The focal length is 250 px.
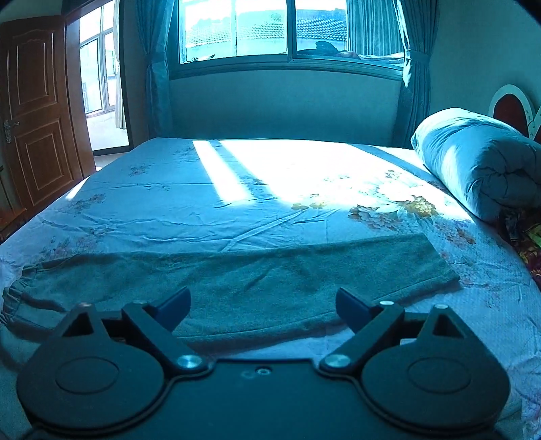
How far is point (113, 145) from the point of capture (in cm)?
307.2

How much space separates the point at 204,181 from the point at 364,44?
163.3 cm

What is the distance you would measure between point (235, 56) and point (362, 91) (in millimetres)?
849

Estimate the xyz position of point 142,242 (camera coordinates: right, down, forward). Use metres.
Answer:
(-0.250, 0.023, 0.470)

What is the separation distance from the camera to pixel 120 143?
305.9 centimetres

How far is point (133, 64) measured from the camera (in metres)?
1.327

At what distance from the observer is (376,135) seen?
146.0 cm

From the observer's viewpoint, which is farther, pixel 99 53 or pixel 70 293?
pixel 99 53

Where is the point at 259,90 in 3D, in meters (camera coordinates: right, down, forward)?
(-0.037, -0.886, 1.413)

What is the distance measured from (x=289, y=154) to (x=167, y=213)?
0.537 metres

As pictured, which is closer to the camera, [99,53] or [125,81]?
[125,81]

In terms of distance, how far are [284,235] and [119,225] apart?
39.1 centimetres

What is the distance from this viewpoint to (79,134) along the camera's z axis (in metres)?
1.808

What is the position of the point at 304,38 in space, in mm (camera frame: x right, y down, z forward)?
(274, -1348, 1369)

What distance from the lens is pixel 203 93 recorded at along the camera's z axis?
1.450 meters

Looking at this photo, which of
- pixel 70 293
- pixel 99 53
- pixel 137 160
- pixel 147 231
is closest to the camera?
pixel 70 293

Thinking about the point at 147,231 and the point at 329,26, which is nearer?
the point at 147,231

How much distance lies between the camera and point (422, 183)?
0.703m

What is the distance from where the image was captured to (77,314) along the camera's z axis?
2.68 inches

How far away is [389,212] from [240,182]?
40.0 cm

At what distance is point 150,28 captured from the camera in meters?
1.104

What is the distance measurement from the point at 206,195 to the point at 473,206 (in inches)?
28.33

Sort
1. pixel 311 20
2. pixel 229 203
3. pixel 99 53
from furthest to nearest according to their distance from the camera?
pixel 99 53
pixel 311 20
pixel 229 203
